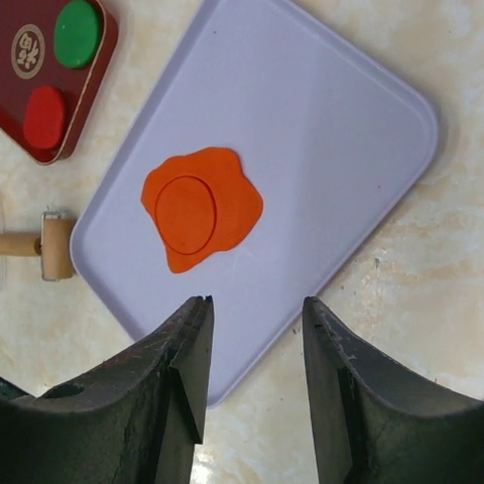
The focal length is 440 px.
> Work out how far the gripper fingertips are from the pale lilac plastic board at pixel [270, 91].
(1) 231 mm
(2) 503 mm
1
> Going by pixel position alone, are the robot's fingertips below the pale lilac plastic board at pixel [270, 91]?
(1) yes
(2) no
1
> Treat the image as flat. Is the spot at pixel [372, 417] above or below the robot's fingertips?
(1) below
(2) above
1
